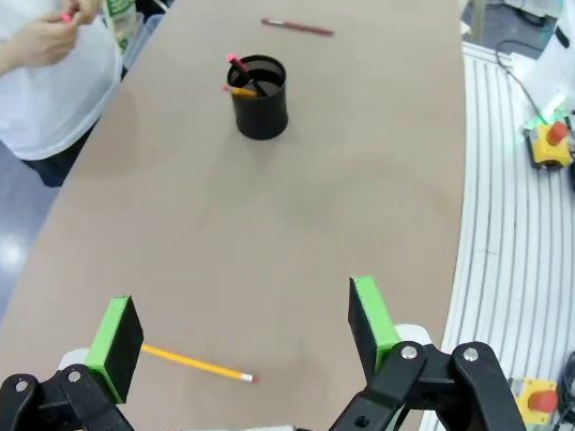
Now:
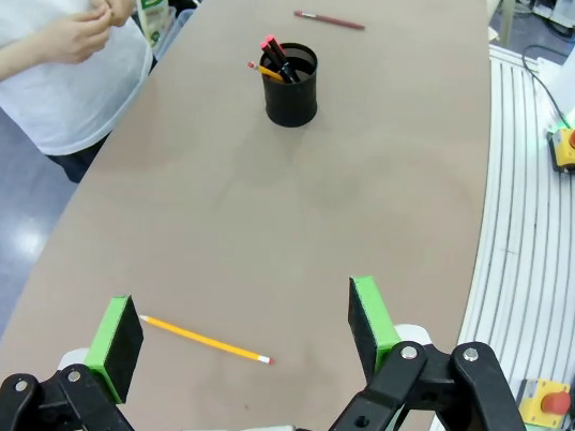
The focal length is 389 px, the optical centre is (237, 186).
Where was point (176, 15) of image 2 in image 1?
[144, 21]
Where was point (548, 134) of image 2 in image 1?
[525, 131]
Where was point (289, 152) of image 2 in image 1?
[261, 167]
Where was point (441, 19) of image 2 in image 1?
[413, 20]
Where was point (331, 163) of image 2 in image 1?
[304, 176]
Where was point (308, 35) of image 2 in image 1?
[276, 44]
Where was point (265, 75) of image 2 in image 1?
[233, 94]
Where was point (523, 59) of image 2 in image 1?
[496, 55]
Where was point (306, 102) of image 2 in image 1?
[277, 114]
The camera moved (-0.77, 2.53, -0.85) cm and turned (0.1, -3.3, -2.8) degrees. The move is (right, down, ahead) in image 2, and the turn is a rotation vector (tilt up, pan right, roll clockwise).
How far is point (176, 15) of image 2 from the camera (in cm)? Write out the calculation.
In image 1: (144, 21)
Lens distortion: too large to triangulate
Estimated depth ~ 198.2 cm
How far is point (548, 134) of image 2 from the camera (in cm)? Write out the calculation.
In image 1: (525, 131)
Lens distortion: too large to triangulate
Estimated depth ~ 63.9 cm
